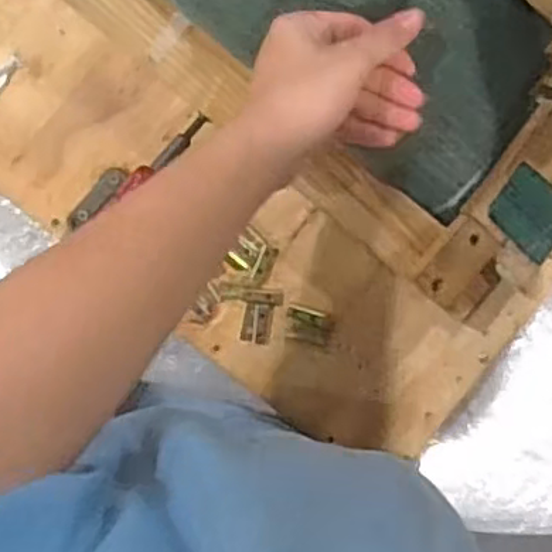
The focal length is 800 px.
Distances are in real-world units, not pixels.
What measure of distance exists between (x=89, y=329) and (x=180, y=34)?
24.3cm

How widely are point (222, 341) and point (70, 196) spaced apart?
0.507 feet

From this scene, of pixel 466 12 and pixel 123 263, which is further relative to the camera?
pixel 466 12

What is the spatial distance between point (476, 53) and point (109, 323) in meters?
0.31

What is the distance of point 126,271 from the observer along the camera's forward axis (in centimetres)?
37.9

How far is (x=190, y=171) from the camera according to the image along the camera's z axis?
40.3cm

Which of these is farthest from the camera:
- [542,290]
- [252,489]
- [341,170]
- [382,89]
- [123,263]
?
[542,290]

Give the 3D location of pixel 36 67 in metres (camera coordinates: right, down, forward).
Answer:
(-0.174, -0.151, 0.566)

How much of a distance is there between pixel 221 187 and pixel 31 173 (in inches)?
8.72

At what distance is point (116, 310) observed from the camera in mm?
378

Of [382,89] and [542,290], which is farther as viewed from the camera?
[542,290]

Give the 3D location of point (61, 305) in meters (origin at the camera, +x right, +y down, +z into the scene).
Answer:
(-0.094, 0.012, 0.355)

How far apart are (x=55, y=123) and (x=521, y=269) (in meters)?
0.35

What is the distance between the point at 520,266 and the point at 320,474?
0.27m

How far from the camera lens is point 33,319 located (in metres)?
0.35

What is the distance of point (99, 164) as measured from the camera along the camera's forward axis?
576mm

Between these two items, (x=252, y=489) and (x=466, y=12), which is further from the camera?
(x=466, y=12)

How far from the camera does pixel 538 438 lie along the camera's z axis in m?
0.65

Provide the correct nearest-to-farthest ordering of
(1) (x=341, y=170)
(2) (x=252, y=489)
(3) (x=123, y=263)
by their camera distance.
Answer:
(2) (x=252, y=489) → (3) (x=123, y=263) → (1) (x=341, y=170)

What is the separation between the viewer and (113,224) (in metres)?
0.38

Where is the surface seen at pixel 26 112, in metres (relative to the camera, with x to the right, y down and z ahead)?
(-0.181, -0.118, 0.570)

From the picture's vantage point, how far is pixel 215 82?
53.1cm

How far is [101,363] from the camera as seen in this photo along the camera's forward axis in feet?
1.24
